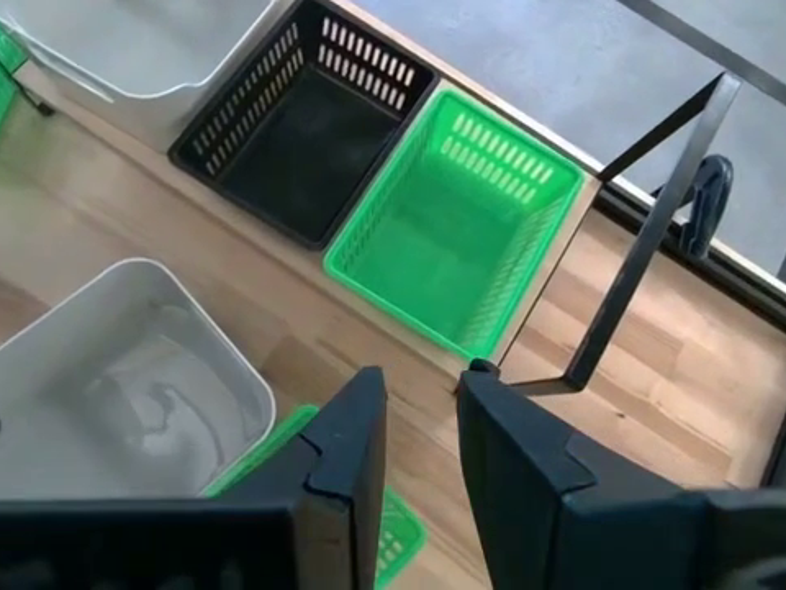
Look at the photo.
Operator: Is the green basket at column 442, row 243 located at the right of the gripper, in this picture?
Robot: yes
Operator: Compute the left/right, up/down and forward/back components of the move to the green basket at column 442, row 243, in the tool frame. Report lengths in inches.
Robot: 1.7 in right; 1.9 in down; 11.7 in forward.
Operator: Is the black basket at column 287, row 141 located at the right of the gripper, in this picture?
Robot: no
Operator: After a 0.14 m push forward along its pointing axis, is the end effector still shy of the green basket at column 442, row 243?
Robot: yes
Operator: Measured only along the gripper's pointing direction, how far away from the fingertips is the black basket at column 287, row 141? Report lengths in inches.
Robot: About 14.3 in.
